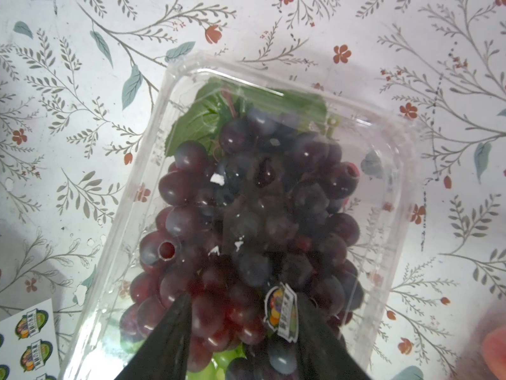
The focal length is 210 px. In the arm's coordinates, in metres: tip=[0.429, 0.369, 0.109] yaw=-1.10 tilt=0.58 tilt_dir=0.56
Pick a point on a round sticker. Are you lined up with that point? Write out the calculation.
Round sticker: pixel (280, 311)
Where the gripper would land: (244, 294)
Error right in the image ≈ 0.018 m
Error up in the image ≈ -0.006 m
Image right, in the arm's axes = (cos(yaw), sin(yaw)) = (cos(-1.10), sin(-1.10)) = (0.454, -0.891)
Image up, in the arm's axes = (-sin(yaw), cos(yaw)) = (0.891, 0.454)
Move = error right · image right + error up · image up = 0.018 · (0.454, -0.891) + (-0.006) · (0.891, 0.454) = (0.003, -0.019) m
New position = tip + move = (0.429, 0.369) + (0.003, -0.019) = (0.432, 0.350) m
Length of the move = √(0.003² + (-0.019)²) = 0.019 m
Lined up (within 0.02 m)? 0.019 < 0.02, so yes
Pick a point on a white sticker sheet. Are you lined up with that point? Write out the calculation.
White sticker sheet: pixel (6, 341)
Where the gripper would land: (244, 294)
Error right in the image ≈ -0.215 m
Error up in the image ≈ -0.068 m
Image right, in the arm's axes = (cos(yaw), sin(yaw)) = (cos(-1.10), sin(-1.10)) = (0.454, -0.891)
Image up, in the arm's axes = (-sin(yaw), cos(yaw)) = (0.891, 0.454)
Move = error right · image right + error up · image up = -0.215 · (0.454, -0.891) + (-0.068) · (0.891, 0.454) = (-0.158, 0.161) m
New position = tip + move = (0.429, 0.369) + (-0.158, 0.161) = (0.271, 0.530) m
Length of the move = √((-0.158)² + 0.161²) = 0.226 m
Lined up (within 0.02 m)? 0.226 ≥ 0.02, so no
